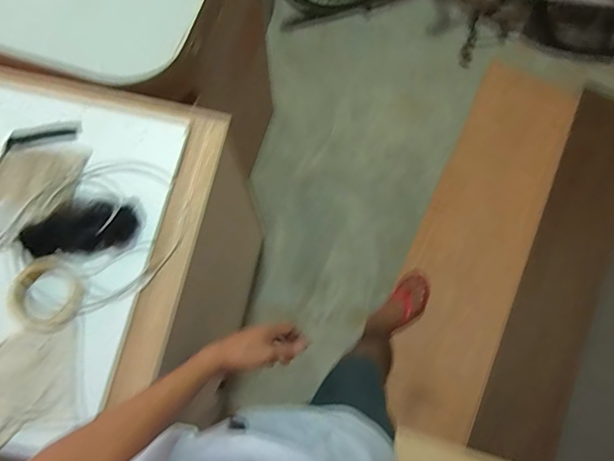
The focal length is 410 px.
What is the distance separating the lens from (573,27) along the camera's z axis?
178.3 centimetres

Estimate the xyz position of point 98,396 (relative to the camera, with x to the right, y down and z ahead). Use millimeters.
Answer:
(-299, 241, 617)

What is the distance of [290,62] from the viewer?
172.0 centimetres

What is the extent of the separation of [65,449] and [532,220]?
1567 millimetres

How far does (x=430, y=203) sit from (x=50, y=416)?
52.08 inches

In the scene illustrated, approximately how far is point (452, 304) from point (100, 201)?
1.162m

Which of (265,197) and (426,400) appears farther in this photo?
(265,197)

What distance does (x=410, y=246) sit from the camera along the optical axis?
4.920 feet

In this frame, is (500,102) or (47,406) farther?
(500,102)

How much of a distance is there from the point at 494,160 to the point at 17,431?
63.34 inches

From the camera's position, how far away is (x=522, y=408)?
1.365 meters

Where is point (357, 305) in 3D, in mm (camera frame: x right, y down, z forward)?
(182, 268, 1447)

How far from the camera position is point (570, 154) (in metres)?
1.627

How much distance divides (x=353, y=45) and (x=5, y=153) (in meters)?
1.419

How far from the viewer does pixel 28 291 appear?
2.106 ft

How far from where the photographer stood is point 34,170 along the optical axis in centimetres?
68.1

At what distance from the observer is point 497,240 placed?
1.485 metres

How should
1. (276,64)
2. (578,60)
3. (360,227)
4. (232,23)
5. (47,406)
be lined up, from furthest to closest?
(578,60) > (276,64) > (360,227) > (232,23) > (47,406)

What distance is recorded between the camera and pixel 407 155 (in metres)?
1.646

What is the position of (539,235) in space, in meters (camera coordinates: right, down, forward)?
(0.906, 0.018, 1.534)

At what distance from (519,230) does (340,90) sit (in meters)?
0.895

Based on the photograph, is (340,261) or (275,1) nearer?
(340,261)

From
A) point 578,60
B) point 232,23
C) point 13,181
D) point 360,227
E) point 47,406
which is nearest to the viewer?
point 47,406
